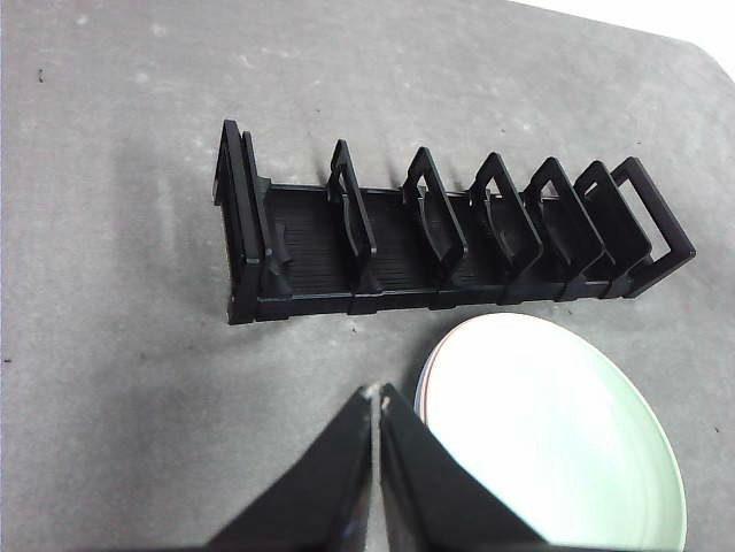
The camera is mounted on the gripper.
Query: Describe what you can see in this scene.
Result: A black rack with a row of upright dividers stands empty on a grey surface. Next to it is a round, pale plate, with what look like more plates stacked beneath it. The dark tips of a gripper reach in from the bottom edge.
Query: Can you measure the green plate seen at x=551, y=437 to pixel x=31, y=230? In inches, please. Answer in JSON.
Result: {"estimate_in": 15.8}
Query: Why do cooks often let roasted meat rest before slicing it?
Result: To help it keep its juices.
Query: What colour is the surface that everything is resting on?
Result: The surface is grey.
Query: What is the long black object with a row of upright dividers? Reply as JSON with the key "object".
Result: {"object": "rack"}
